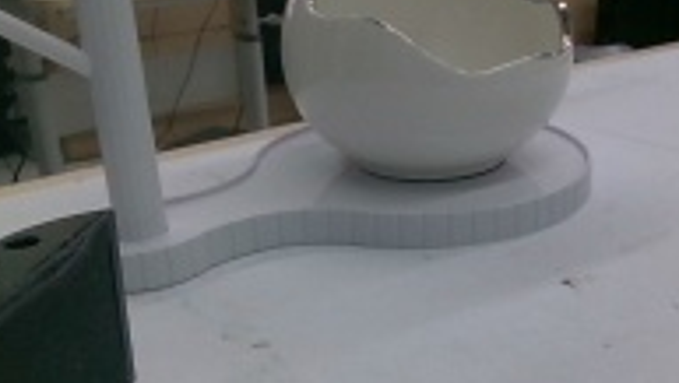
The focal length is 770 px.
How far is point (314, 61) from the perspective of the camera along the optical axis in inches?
12.82

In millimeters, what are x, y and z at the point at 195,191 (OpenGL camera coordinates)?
(-65, 0, -357)

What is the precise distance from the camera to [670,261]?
0.29 m

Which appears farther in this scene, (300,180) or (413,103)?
(300,180)

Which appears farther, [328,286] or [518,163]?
[518,163]

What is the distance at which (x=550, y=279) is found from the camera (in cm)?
28.3

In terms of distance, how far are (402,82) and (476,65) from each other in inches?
4.17

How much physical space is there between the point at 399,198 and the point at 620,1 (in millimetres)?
3213

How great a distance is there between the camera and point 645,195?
14.05 inches

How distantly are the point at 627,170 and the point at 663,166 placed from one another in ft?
0.07

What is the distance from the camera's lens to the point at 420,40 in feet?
1.33

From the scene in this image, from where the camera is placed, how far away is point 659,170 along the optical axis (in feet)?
1.27

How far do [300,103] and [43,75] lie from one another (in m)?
1.54

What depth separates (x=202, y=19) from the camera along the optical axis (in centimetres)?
196.9

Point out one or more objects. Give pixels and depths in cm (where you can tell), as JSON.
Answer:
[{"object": "branched post", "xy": [93, 8], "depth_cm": 27.8}, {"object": "white eggshell-shaped bowl", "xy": [427, 54]}]

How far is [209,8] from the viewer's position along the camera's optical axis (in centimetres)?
196.4

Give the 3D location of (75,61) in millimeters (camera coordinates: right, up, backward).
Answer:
(-94, 47, -285)
